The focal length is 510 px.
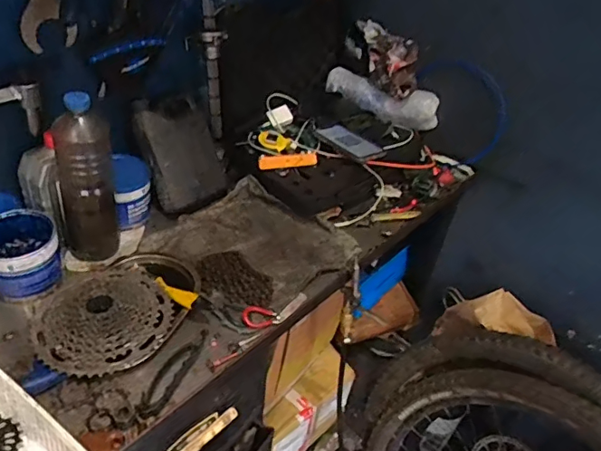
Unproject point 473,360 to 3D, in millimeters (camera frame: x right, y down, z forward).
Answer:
(389, 304, 1144)

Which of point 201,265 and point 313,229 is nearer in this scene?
point 201,265

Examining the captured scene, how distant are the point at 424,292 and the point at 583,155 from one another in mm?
618

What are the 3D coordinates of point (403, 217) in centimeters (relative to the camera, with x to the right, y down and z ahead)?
(19.4, -1.5, 96.3)

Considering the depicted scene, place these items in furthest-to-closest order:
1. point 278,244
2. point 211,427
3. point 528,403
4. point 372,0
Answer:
point 372,0
point 528,403
point 278,244
point 211,427

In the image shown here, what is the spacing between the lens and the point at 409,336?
144.3cm

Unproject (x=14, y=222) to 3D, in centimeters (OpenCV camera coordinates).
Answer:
(-41.8, -0.5, 74.2)

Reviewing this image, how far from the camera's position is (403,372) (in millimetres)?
1221

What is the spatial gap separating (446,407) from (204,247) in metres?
0.633

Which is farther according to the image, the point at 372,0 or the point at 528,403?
the point at 372,0

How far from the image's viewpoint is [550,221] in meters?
1.025

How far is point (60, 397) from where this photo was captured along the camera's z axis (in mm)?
617

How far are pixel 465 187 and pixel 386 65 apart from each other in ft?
0.993

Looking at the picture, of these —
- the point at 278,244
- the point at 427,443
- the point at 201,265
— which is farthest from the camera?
the point at 427,443

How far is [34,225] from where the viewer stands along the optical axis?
0.750 metres

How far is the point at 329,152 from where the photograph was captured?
1010mm

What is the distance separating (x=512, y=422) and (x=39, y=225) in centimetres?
96.8

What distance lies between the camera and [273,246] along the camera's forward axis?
2.868 ft

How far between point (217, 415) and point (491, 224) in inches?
28.18

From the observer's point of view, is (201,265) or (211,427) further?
(201,265)

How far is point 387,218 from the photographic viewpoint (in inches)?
37.52

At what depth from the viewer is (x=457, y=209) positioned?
1.128m

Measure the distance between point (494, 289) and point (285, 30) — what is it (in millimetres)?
743
